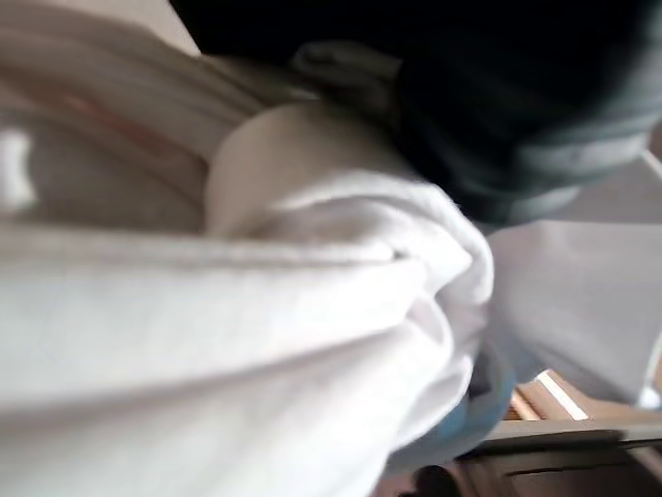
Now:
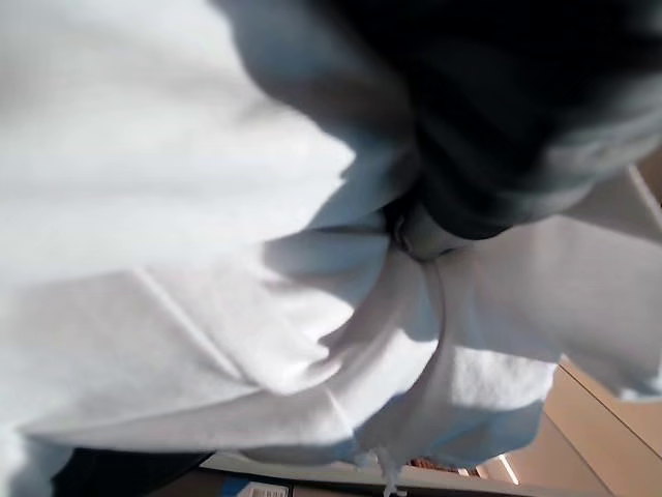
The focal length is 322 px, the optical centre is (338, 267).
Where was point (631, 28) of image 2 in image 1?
on the gripper
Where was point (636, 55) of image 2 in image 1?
on the gripper
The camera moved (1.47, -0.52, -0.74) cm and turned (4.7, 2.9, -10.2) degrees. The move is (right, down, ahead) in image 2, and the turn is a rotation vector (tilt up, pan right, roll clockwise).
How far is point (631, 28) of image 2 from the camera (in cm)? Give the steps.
Match in image 1: it moves with the camera, so can't triangulate
Estimated depth ~ 4.3 cm
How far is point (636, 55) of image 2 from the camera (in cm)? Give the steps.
Match in image 1: it moves with the camera, so can't triangulate
Estimated depth ~ 4.6 cm
